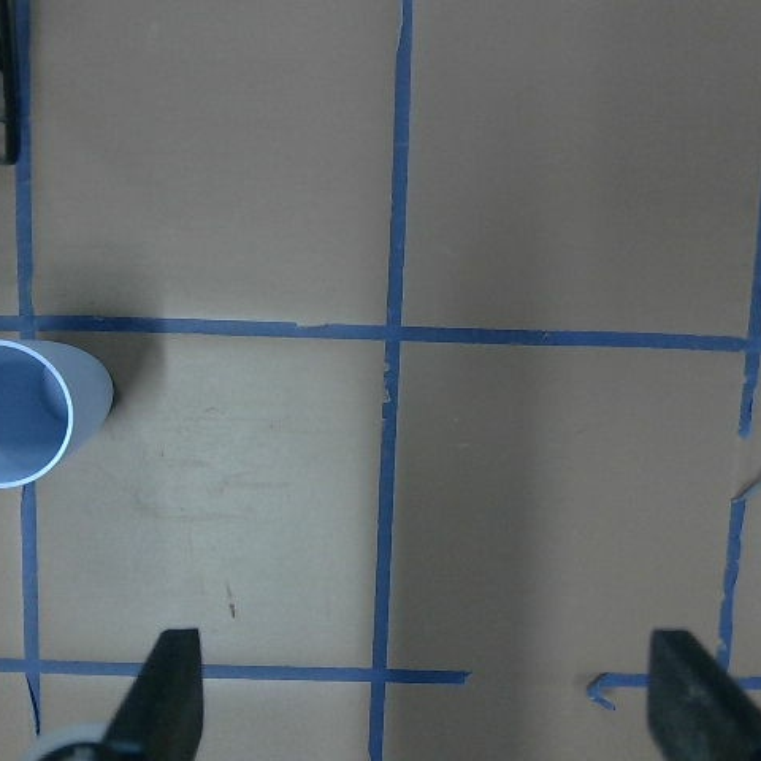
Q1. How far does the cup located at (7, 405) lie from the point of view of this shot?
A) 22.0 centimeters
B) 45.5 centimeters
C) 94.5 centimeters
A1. B) 45.5 centimeters

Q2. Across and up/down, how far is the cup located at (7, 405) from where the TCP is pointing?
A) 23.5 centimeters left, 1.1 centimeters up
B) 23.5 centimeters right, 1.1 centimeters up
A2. A) 23.5 centimeters left, 1.1 centimeters up

